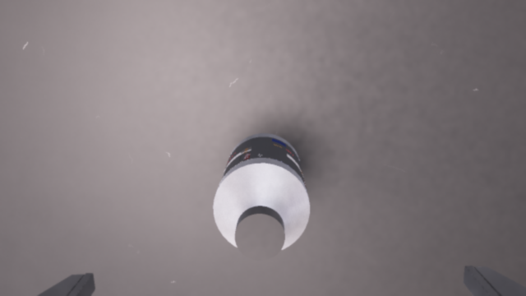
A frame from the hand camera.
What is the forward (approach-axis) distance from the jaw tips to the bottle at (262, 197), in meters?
The bottle at (262, 197) is 0.141 m ahead.
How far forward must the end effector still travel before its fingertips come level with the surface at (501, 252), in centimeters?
That'd be 26.2 cm.
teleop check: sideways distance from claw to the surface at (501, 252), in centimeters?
Something like 21.8 cm to the right.
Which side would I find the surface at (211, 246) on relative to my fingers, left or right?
Going by the photo, left.
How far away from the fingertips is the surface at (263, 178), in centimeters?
Close to 15.5 cm.
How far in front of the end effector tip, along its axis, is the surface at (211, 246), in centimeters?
Looks like 26.3 cm.
